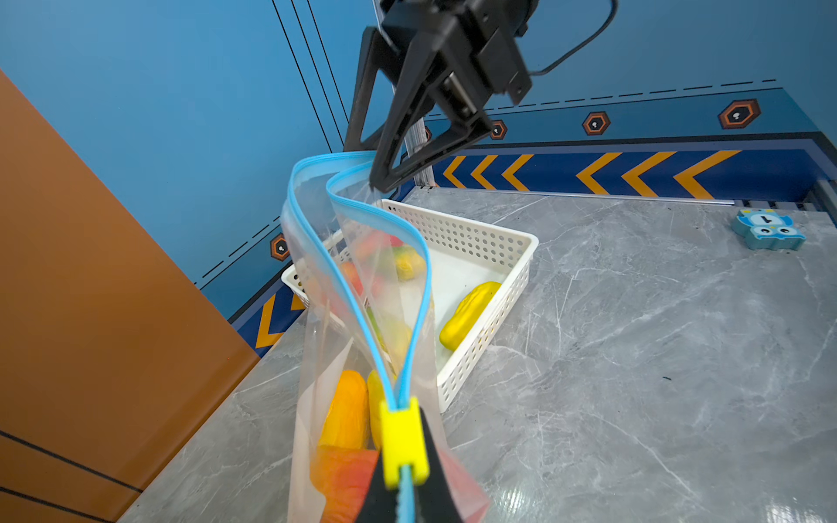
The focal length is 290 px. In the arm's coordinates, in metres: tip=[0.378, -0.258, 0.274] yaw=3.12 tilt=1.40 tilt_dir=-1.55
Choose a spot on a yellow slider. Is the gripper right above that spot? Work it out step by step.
Yellow slider: pixel (404, 445)
Spot straight below the gripper: (410, 422)
Offset right in the picture: about 0.002 m
Offset up in the picture: about -0.013 m
Picture right, in the arm's axes = (cos(yaw), sin(yaw)) = (cos(3.12), sin(3.12)) = (-1.000, 0.022)
Picture up, in the arm's axes = (-sin(yaw), cos(yaw)) = (-0.022, -1.000)
Move = offset right * picture right + offset up * picture up = 0.002 * (-1.000, 0.022) + (-0.013) * (-0.022, -1.000) = (-0.002, 0.013) m
Target = tip + move = (0.378, -0.258) + (-0.002, 0.013) = (0.376, -0.245) m
Distance to move = sqrt((-0.002)^2 + 0.013^2) = 0.013 m
Lined up (within 0.02 m)? 0.013 < 0.02, so yes
